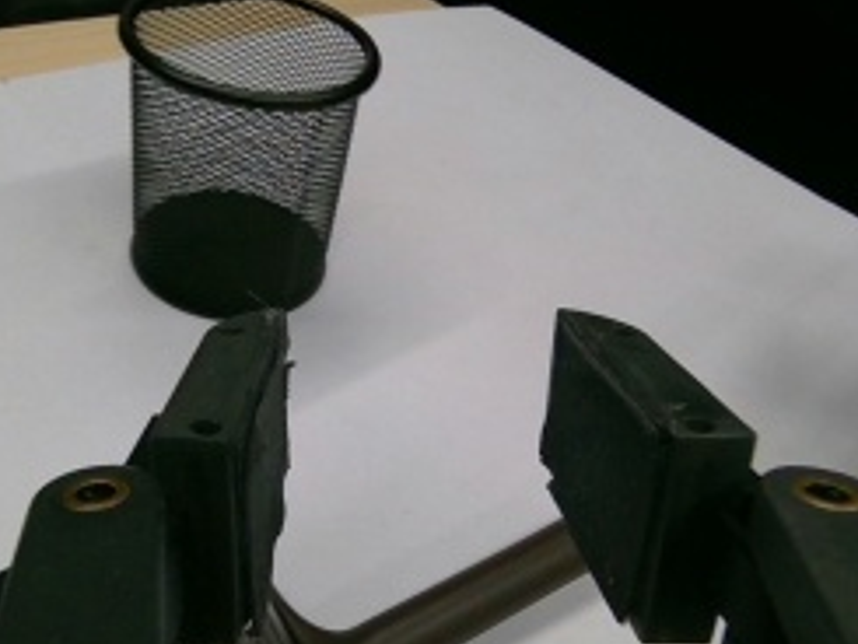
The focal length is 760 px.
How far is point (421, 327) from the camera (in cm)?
32.6
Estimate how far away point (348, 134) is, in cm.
27.7
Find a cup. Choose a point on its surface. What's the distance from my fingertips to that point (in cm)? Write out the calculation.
Where the fingertips would meet: pixel (439, 388), depth ≈ 11.2 cm
Cup: pixel (253, 64), depth ≈ 31.1 cm
Forward = object depth - fingertip depth = 31.1 - 11.2 = 19.9 cm
Right of the fingertips ≈ -5.8 cm
Down from the fingertips ≈ -12.9 cm
Total distance = √(forward² + right² + down²) = √(19.9² + (-5.8)² + (-12.9)²) = 24.4 cm
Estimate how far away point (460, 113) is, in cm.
47.0
